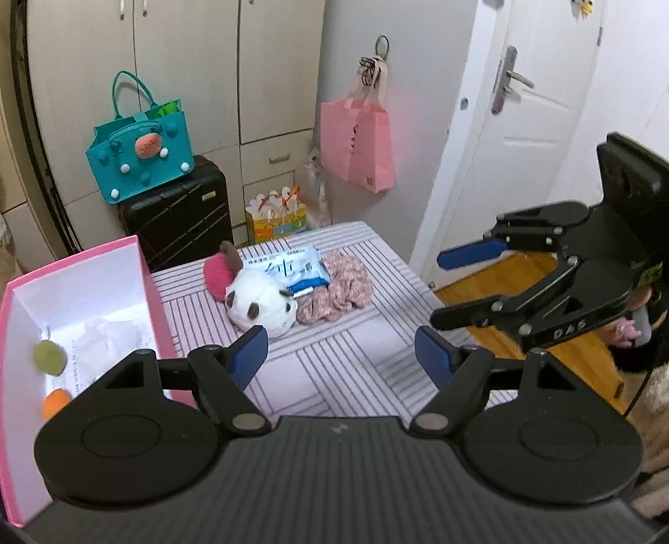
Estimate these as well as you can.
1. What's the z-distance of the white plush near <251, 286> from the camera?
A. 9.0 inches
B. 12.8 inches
B. 12.8 inches
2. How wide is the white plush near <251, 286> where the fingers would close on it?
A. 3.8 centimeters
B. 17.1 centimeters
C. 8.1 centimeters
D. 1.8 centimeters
C. 8.1 centimeters
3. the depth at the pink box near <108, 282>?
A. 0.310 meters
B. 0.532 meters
A. 0.310 meters
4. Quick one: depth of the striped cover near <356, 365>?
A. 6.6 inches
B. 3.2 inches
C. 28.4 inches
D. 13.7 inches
D. 13.7 inches
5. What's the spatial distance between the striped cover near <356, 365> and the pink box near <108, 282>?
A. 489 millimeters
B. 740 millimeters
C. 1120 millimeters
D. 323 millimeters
D. 323 millimeters
